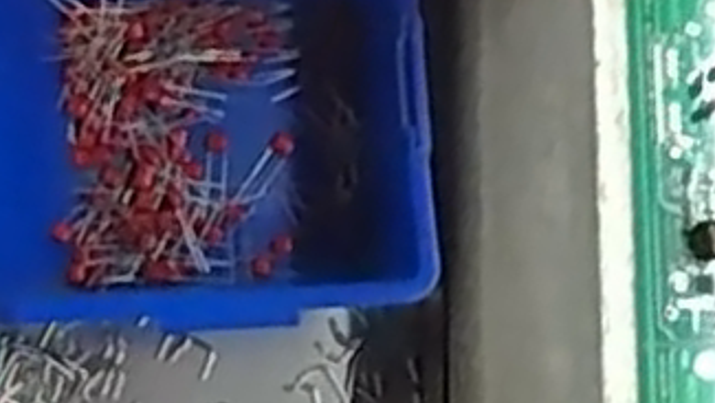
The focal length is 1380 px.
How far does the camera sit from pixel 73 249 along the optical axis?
41.1 cm

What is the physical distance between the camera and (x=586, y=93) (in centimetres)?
38.2

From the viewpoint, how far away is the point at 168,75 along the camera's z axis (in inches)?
16.67

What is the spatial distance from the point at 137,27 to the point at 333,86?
0.209 feet

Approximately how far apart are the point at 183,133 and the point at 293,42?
46 millimetres

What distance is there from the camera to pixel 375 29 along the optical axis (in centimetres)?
42.5

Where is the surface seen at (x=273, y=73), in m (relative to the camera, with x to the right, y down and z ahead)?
(-0.026, -0.040, 0.431)

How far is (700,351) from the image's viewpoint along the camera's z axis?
37.8cm

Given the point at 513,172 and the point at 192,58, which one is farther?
the point at 192,58

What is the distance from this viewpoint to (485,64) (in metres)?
0.379

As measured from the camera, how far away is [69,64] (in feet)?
1.376

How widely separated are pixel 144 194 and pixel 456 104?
10.3 centimetres

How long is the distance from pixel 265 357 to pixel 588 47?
0.443 ft

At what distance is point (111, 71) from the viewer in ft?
1.382

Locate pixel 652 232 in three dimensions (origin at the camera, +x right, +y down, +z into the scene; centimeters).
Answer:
(8.0, 0.8, 38.2)

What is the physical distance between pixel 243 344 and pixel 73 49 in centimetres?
10.5

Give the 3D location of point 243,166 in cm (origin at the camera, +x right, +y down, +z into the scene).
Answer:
(-3.5, -1.1, 42.4)

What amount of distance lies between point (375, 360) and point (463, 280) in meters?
0.061

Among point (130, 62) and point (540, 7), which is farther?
point (130, 62)

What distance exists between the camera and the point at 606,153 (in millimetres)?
379
